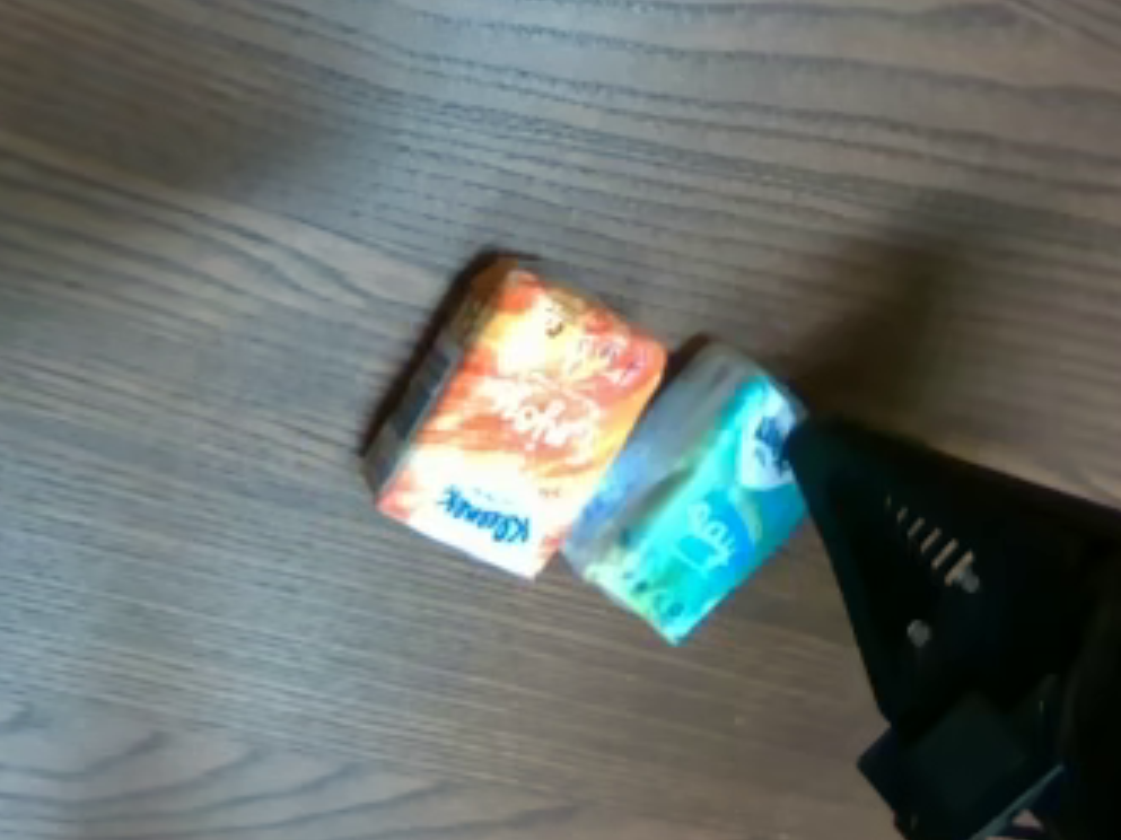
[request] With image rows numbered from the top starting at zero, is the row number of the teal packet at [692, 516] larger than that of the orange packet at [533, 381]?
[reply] Yes
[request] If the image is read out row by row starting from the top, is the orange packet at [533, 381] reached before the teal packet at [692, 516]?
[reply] Yes
